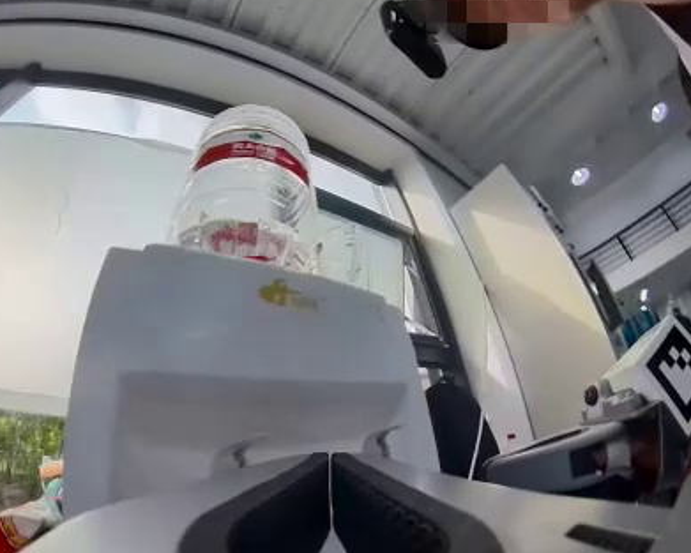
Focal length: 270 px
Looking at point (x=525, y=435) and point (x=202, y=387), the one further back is point (x=525, y=435).
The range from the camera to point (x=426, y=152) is 2.18m.
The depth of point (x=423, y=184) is 1.82m.
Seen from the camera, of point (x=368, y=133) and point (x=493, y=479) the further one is point (x=368, y=133).
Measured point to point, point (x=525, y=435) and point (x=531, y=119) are 2.67m apart.
